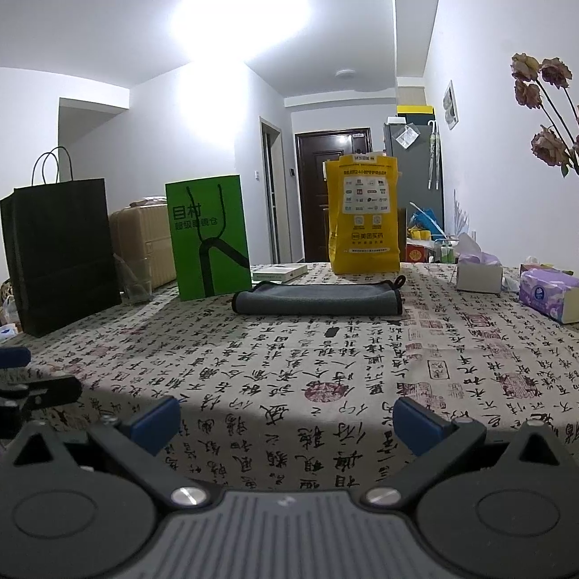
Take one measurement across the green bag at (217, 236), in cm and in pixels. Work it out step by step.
True size ≈ 17.0 cm
Edge pixels: (172, 242), (246, 233)
Apparent size = √((246 - 172)² + (242 - 233)²) = 75 px
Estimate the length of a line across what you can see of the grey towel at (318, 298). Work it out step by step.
True size ≈ 29.4 cm
Edge pixels: (232, 302), (400, 295)
Apparent size = √((400 - 232)² + (302 - 295)²) = 168 px
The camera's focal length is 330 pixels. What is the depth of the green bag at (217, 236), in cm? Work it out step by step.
Depth = focal length × true size / apparent size = 330 × 17.0 / 75 = 74.8 cm
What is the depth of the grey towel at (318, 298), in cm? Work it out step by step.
Depth = focal length × true size / apparent size = 330 × 29.4 / 168 = 57.8 cm
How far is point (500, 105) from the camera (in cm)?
105.4
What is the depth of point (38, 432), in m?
0.07
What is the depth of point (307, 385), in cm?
34.8
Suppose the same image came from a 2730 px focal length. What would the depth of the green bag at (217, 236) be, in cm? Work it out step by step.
Depth = focal length × true size / apparent size = 2730 × 17.0 / 75 = 618.8 cm
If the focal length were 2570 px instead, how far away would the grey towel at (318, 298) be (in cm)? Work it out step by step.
Depth = focal length × true size / apparent size = 2570 × 29.4 / 168 = 449.8 cm
